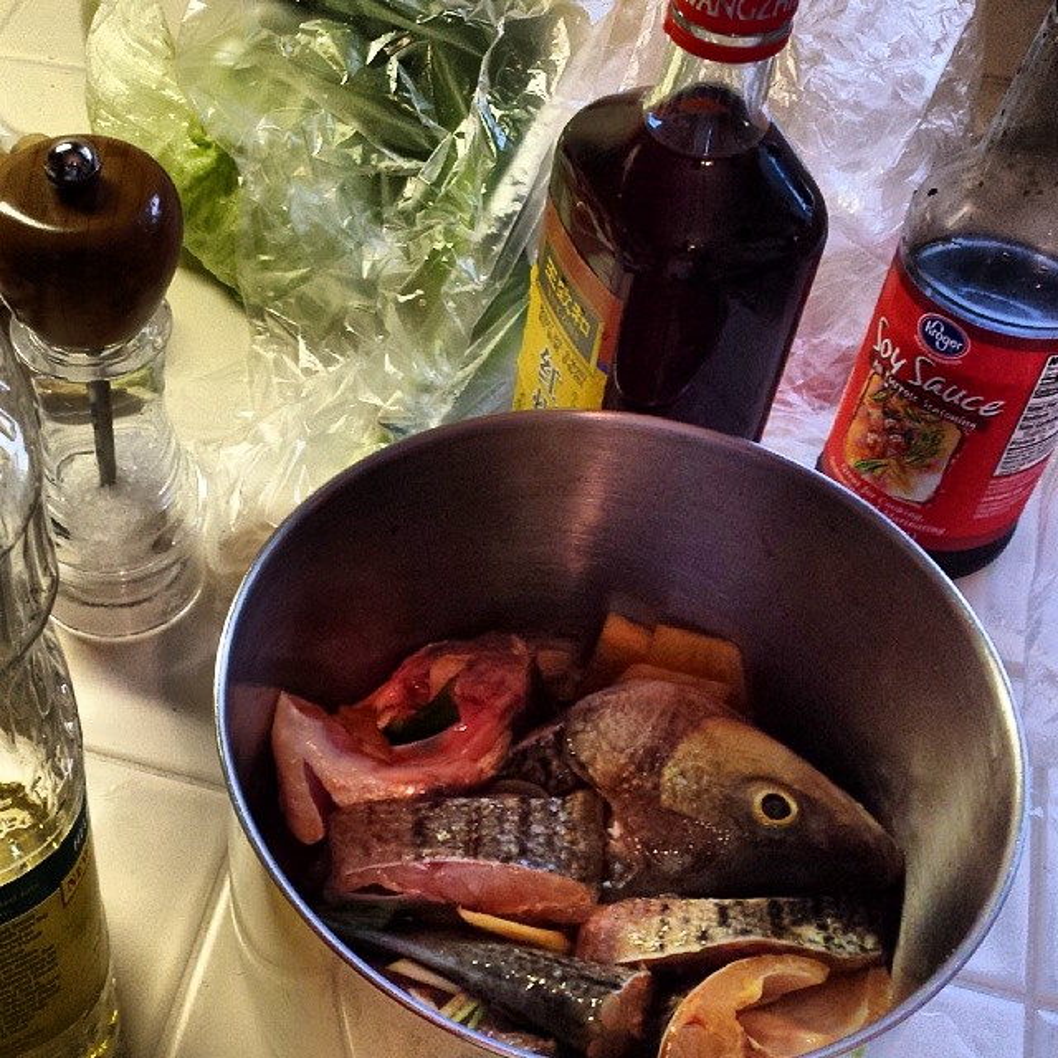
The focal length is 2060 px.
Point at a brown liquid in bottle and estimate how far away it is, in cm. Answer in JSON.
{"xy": [693, 248], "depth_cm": 66.4}
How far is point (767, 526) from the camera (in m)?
0.697
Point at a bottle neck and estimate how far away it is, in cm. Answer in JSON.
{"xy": [708, 104], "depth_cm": 67.3}
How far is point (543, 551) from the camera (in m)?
0.734
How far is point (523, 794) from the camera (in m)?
0.700
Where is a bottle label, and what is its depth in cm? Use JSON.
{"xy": [566, 328], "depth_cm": 71.6}
